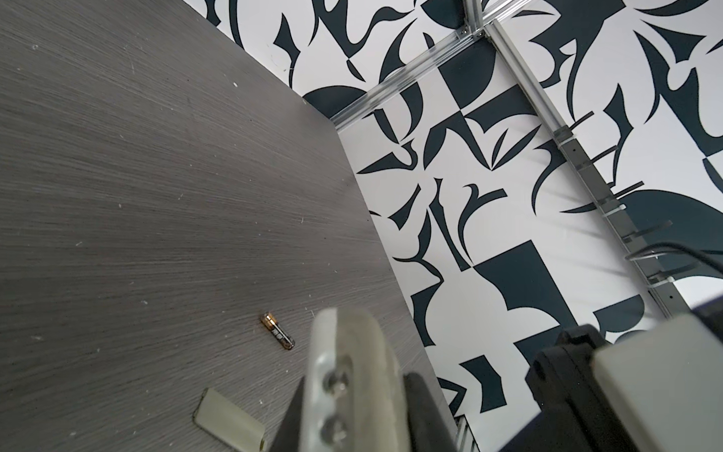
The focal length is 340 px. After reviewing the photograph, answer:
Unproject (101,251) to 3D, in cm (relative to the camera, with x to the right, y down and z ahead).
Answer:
(-17.2, 1.5, 22.3)

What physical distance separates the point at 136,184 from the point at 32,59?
10.3cm

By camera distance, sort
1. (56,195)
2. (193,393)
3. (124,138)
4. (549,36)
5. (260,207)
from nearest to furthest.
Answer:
(56,195) < (193,393) < (124,138) < (260,207) < (549,36)

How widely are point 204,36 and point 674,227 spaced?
86.1cm

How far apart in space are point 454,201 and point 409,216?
0.11 metres

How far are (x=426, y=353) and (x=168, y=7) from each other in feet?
2.31

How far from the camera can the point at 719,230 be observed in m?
0.61

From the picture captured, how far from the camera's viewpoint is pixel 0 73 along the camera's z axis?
0.21 m

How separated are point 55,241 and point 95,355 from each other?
0.223 feet

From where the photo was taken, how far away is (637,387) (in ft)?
0.22

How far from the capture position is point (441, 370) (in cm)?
77.8

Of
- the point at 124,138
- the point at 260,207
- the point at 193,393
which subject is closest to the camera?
the point at 193,393

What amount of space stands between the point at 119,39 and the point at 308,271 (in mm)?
307

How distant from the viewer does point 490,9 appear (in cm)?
76.0

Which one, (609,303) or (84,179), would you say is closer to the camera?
(84,179)

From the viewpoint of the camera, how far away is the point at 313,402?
66mm

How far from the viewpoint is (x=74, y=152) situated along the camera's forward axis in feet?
0.76

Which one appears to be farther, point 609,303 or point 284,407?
point 609,303

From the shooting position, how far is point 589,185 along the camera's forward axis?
672mm

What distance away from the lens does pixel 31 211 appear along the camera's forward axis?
196 millimetres

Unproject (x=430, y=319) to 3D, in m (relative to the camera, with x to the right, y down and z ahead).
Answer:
(0.159, 0.197, 0.793)

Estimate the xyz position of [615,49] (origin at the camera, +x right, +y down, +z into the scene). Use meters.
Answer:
(0.532, -0.348, 0.693)

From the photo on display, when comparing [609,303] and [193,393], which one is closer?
[193,393]
